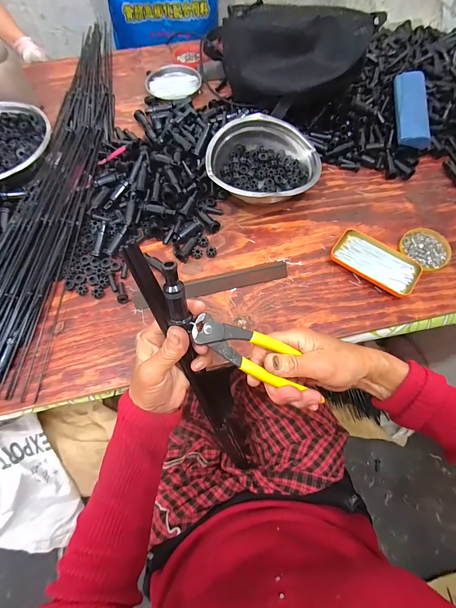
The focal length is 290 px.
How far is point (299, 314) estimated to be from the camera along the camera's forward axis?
1.627ft

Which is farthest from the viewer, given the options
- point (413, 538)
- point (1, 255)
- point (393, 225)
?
point (413, 538)

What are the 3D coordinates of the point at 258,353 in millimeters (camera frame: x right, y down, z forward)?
(32, 52, 312)

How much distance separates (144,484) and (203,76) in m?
0.889

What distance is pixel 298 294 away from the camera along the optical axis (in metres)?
0.506

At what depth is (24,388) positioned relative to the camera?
0.448 metres

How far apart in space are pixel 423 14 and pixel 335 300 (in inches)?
40.92

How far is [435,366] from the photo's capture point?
1.136 m

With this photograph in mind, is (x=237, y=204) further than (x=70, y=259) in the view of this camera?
Yes

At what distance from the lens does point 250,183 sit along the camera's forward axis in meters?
0.588

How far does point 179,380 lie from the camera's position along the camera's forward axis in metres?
0.327

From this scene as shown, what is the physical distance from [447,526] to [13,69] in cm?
182.6

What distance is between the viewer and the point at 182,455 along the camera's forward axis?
1.683 feet

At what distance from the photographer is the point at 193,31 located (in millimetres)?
1351

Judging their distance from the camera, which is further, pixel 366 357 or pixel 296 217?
pixel 296 217

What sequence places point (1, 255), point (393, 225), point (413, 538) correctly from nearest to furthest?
point (1, 255) < point (393, 225) < point (413, 538)

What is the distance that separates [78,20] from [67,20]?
0.053 m

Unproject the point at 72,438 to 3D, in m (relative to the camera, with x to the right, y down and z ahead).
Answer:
(-0.427, 0.368, 0.807)

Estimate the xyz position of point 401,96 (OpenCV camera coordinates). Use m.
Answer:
(0.359, -0.430, 0.611)

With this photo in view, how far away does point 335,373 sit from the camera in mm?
292

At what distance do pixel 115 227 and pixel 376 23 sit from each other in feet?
1.968

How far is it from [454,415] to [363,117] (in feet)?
1.983

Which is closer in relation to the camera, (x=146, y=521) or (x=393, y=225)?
(x=146, y=521)
